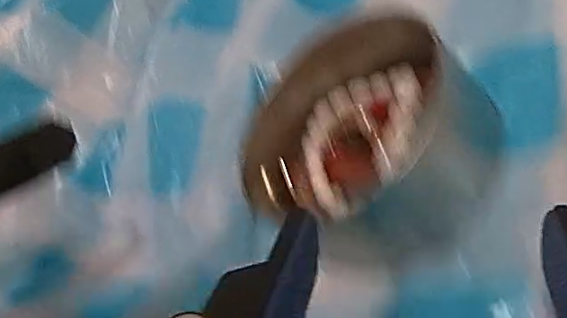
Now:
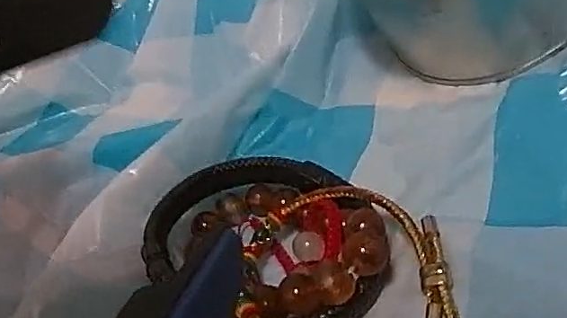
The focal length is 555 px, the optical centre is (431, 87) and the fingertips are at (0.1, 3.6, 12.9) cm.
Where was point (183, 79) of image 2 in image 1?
[146, 244]
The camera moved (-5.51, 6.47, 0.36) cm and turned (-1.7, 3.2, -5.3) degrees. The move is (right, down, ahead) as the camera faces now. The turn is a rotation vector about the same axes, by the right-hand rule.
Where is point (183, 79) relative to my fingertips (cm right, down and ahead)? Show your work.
Match in image 1: (146, 244)
Lens distortion: too large to triangulate
Estimated depth ≈ 25.8 cm
Right of the camera ≈ -12.4 cm
Down from the camera ≈ -0.4 cm
From the fingertips = (right, down, depth) − fingertips = (-12.4, -0.4, 25.8) − (0.1, 3.6, 12.9) = (-12.5, -4.0, 12.9) cm
Between the fingers? no
